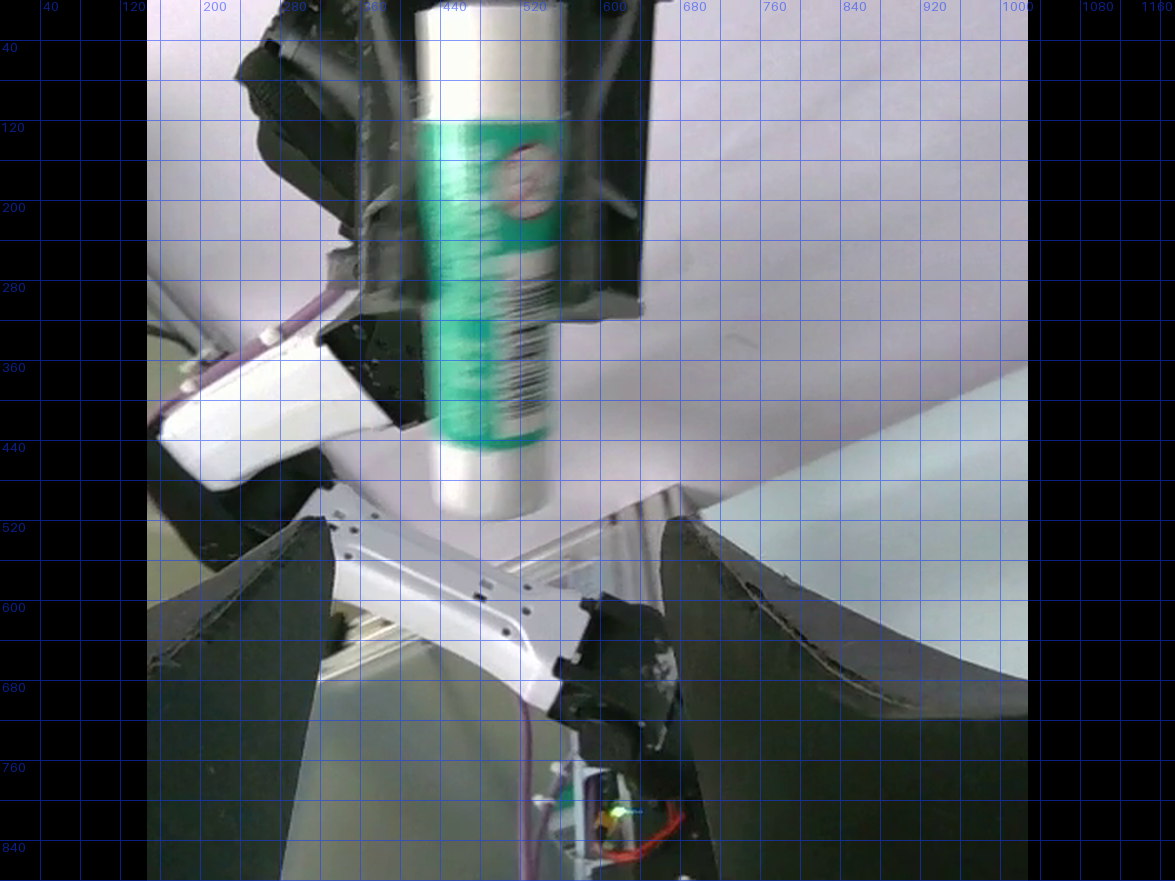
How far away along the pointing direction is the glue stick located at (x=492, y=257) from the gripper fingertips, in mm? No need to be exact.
7 mm
